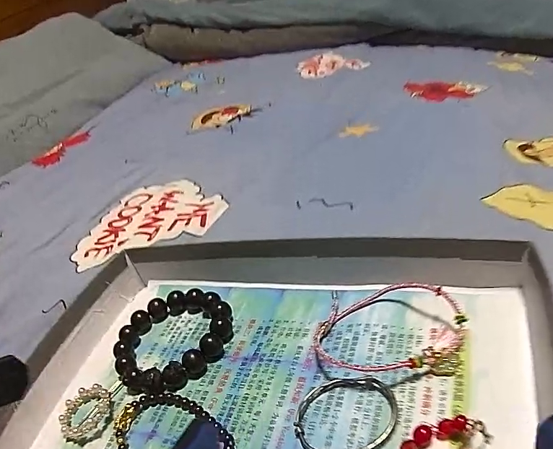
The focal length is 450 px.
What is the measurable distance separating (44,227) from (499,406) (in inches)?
19.77

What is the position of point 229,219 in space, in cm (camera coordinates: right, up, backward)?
(-4.2, 0.5, -39.6)

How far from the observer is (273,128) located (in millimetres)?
595

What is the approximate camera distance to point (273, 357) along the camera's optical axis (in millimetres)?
242

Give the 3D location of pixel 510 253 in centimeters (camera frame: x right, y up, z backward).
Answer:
(13.3, -1.3, -22.9)

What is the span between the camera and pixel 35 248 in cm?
44.6

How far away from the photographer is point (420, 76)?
728 mm

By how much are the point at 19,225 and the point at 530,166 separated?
0.591m

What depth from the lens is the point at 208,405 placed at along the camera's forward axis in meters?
0.223

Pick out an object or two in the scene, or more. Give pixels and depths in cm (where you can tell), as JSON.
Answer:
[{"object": "black bead bracelet", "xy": [173, 340]}, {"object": "shallow grey tray", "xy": [545, 297], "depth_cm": 19.0}, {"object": "thin metal bangle", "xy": [346, 419]}, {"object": "pink cord bracelet", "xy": [386, 325]}, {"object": "dark small-bead bracelet", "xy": [177, 430]}, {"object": "pearl ring brooch", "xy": [86, 412]}]

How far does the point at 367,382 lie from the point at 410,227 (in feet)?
0.482

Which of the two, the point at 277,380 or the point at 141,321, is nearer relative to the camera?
the point at 277,380

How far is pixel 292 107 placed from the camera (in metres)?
0.663

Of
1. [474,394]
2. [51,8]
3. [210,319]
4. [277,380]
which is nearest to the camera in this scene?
[474,394]

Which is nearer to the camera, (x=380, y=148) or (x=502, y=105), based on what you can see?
(x=380, y=148)

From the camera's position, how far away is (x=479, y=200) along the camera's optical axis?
338 mm

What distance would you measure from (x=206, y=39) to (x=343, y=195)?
0.936 meters

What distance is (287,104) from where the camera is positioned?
0.679 meters
